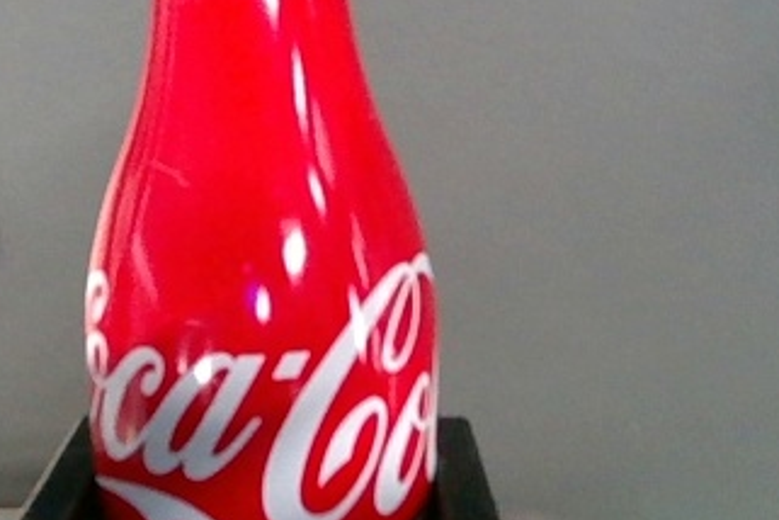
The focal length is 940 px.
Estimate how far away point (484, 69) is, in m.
0.516
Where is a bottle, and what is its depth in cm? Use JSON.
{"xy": [258, 300], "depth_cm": 11.3}
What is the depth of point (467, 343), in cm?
56.2
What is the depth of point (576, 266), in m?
0.550
